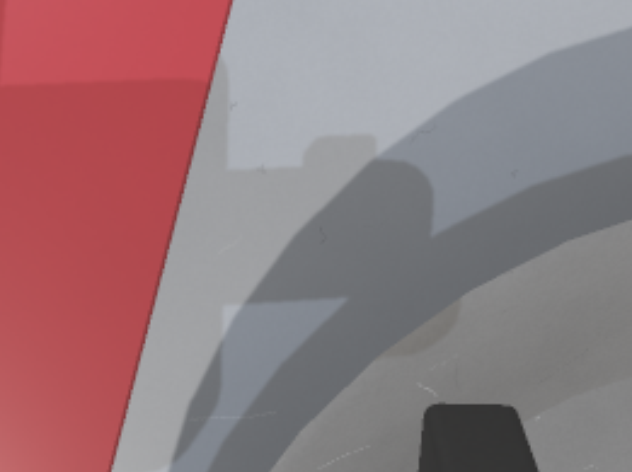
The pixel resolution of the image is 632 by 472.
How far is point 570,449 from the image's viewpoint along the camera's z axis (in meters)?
0.244

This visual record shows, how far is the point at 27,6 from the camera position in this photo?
6.71 inches

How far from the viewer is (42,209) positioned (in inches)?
7.14

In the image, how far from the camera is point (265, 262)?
219 millimetres

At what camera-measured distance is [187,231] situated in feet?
0.701

